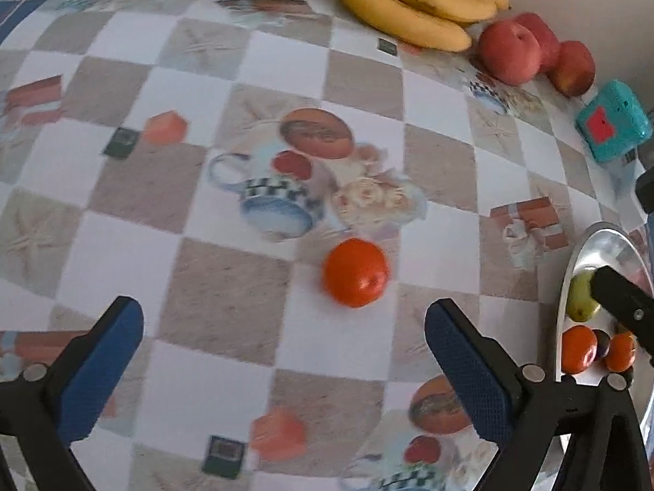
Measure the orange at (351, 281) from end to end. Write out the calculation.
Physical span ≈ 3.6 cm
Opposite edges: (343, 304), (368, 242)
Apparent span = sqrt((368 - 343)^2 + (304 - 242)^2) = 67 px
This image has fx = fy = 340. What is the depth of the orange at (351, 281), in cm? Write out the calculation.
Distance = focal length * physical span / apparent span = 340 * 3.6 / 67 = 18.3 cm
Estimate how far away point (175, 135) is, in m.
0.225
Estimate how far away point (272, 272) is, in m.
0.196
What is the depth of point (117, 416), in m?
0.145
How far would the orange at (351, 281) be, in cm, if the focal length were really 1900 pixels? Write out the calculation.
Distance = focal length * physical span / apparent span = 1900 * 3.6 / 67 = 102.1 cm
